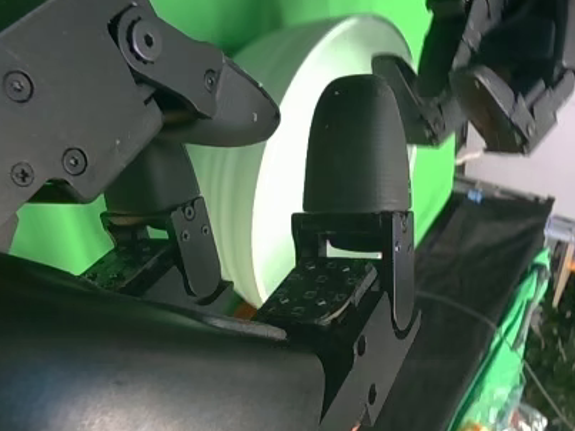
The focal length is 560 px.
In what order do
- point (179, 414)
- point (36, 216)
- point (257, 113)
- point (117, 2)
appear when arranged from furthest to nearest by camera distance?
1. point (36, 216)
2. point (257, 113)
3. point (117, 2)
4. point (179, 414)

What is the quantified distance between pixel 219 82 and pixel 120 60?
0.068 feet

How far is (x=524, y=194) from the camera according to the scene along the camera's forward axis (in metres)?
1.266

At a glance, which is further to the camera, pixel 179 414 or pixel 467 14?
pixel 467 14

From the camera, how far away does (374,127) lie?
111 mm

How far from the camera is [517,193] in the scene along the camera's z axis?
1.268 metres

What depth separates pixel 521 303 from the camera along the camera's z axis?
110.4cm

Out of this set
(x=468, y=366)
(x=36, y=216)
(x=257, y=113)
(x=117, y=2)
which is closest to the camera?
(x=117, y=2)

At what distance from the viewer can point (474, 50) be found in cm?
29.5

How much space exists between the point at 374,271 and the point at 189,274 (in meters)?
0.040

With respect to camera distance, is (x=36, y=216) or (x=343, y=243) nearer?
(x=343, y=243)

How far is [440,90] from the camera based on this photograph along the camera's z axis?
0.285 metres

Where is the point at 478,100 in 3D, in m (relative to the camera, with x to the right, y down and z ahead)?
(0.095, -0.057, 0.270)

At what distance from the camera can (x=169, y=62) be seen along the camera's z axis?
8.4 centimetres

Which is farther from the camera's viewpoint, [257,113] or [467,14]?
[467,14]

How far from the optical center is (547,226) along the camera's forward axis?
1.221m

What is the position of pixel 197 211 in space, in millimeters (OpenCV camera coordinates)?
(-19, -1, 122)

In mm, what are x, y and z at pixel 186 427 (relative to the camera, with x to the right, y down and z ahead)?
(-10, 21, 54)

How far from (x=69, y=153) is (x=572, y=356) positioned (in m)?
4.588

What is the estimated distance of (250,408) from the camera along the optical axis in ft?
0.197

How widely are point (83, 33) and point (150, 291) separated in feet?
0.182

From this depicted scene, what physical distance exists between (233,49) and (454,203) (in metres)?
0.997

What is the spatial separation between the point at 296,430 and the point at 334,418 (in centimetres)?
1.9
